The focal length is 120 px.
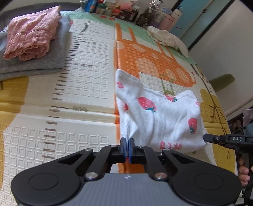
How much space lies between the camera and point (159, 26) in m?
0.674

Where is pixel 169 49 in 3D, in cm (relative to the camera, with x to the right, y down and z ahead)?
(23.7, -33.7, 55.4)

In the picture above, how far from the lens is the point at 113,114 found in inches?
8.56

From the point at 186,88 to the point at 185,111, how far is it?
7.29 inches

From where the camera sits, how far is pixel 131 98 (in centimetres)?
19.2

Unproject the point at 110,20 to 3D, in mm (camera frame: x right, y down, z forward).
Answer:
(-81, -455, 464)

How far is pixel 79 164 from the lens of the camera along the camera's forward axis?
6.7 cm

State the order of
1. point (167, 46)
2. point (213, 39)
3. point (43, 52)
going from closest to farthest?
point (43, 52)
point (167, 46)
point (213, 39)

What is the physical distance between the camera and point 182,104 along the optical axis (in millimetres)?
257

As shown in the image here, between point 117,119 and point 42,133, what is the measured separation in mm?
136

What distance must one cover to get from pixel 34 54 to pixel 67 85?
0.107 meters

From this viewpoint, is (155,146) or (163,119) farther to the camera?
(163,119)

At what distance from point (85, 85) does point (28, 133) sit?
0.468ft

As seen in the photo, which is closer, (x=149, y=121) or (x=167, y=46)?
(x=149, y=121)

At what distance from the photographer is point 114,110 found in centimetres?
22.3

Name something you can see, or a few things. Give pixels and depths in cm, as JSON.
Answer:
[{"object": "strawberry-print garment", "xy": [158, 117], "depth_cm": 20.3}, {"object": "cream dotted garment", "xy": [167, 38], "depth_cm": 51.8}, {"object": "play mat", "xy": [88, 88], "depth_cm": 22.2}, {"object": "grey folded garment", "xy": [39, 62], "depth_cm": 17.5}]

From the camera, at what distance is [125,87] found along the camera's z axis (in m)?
0.195

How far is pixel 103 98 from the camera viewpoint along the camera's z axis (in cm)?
22.6
